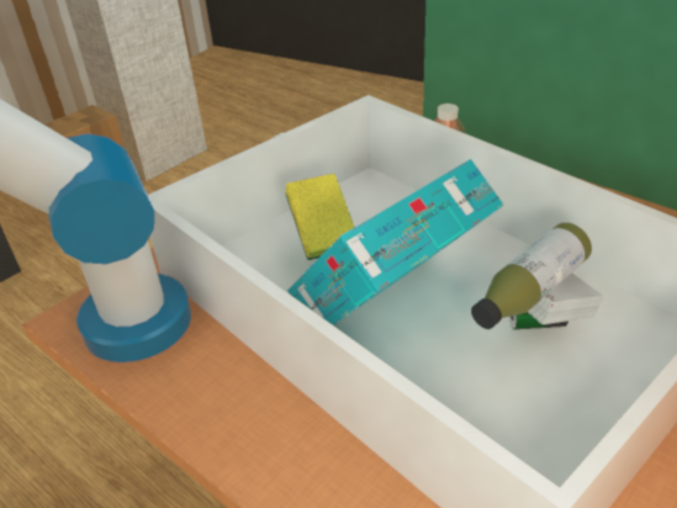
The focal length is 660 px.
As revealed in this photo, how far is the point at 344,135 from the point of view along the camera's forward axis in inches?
39.79

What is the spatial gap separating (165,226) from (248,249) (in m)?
0.15

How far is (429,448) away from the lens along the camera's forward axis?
1.862 ft

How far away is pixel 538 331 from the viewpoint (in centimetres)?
76.9

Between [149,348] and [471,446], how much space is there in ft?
1.33

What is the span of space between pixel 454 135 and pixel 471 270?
19.4cm

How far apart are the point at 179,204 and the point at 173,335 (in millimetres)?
177

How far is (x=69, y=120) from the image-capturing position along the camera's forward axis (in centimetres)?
240.3

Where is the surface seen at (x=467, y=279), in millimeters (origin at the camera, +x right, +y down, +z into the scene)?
(168, 33, 850)

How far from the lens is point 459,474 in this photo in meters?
0.55

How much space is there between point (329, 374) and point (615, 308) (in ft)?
1.24

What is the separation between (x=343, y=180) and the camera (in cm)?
105.4

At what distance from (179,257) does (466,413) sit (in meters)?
0.39

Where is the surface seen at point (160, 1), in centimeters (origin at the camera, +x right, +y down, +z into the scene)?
(-68.3, -97.1, 257.1)

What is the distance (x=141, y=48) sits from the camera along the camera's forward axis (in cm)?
258.1

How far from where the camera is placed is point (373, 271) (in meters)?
0.65

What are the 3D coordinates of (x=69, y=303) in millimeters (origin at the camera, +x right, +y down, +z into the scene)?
(-345, 64, 858)

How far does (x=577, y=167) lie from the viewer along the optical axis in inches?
47.66
